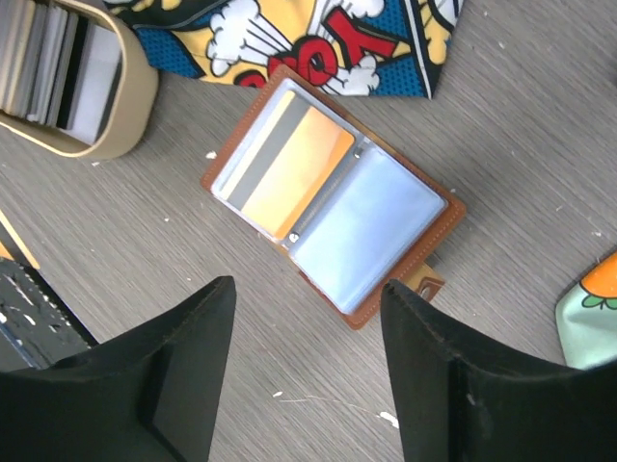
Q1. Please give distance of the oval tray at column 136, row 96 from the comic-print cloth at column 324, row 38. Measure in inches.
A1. About 5.3 inches

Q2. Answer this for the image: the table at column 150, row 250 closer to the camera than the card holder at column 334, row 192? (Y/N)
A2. N

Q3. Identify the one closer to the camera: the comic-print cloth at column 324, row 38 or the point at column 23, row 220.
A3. The comic-print cloth at column 324, row 38

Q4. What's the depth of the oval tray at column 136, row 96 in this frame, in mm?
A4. About 289 millimeters

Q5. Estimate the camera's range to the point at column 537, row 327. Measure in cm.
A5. About 25.8 centimeters

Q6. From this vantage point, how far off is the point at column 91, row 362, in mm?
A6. About 74 millimeters

